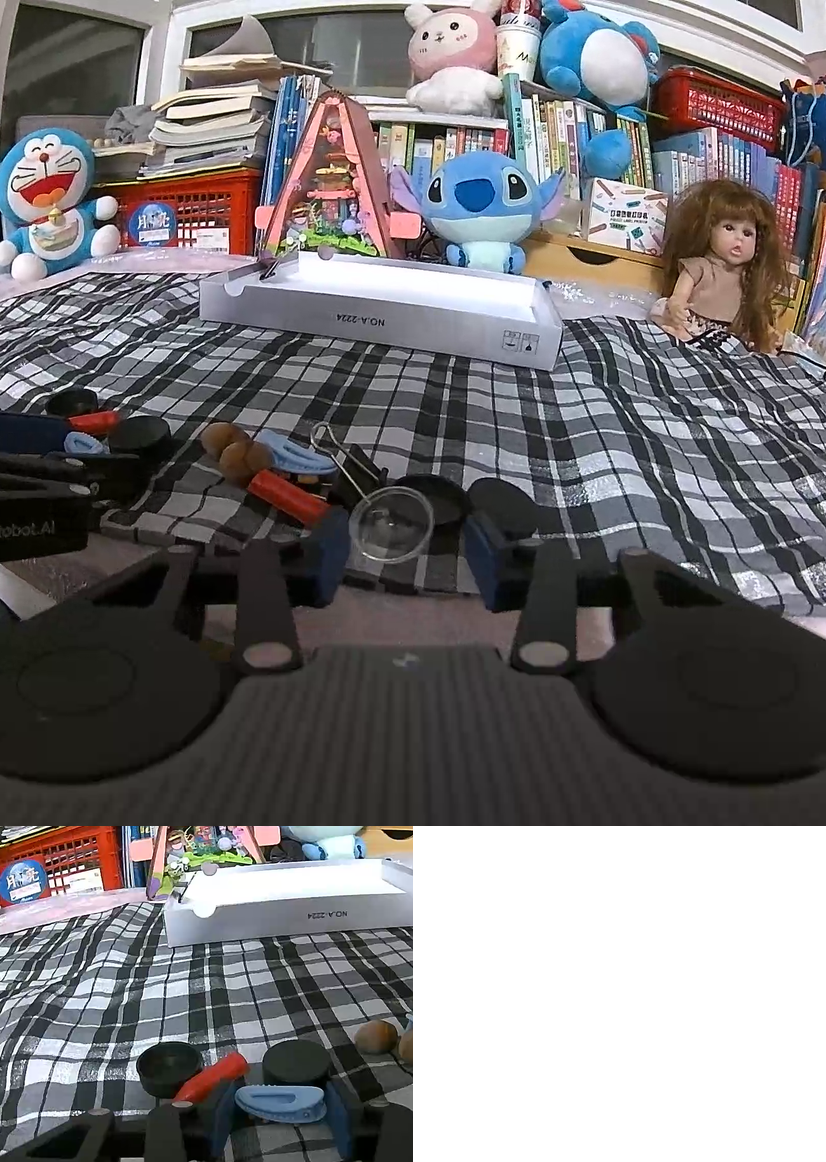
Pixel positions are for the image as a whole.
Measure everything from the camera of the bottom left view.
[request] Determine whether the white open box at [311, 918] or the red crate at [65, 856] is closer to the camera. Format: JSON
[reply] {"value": "white open box"}
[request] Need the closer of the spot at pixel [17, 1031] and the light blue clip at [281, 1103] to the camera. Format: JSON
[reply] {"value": "light blue clip at [281, 1103]"}
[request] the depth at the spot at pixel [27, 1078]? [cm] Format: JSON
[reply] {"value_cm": 19.6}
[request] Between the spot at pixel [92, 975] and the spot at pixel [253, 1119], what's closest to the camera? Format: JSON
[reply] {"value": "spot at pixel [253, 1119]"}
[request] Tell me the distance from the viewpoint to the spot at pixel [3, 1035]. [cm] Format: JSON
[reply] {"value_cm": 23.9}
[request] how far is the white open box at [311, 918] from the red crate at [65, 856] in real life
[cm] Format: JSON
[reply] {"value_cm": 47.1}
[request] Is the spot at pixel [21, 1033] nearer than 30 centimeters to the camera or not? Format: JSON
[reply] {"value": true}
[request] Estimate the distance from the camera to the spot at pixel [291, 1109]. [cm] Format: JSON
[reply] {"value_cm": 14.5}
